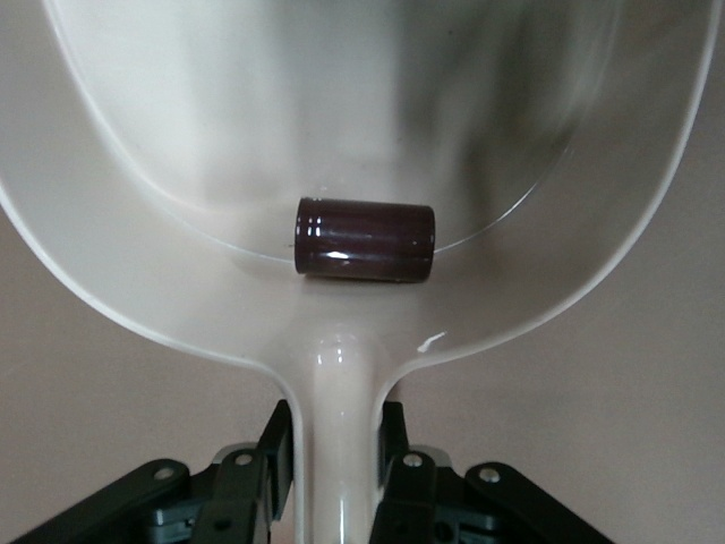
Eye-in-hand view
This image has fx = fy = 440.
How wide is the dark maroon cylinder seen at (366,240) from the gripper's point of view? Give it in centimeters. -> 3.0 cm.
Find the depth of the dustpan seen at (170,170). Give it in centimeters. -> 17.4 cm.
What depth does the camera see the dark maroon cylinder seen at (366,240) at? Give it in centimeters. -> 16.1 cm.
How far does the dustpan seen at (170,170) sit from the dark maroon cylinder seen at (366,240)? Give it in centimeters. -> 8.4 cm.
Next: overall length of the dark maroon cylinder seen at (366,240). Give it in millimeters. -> 51 mm.
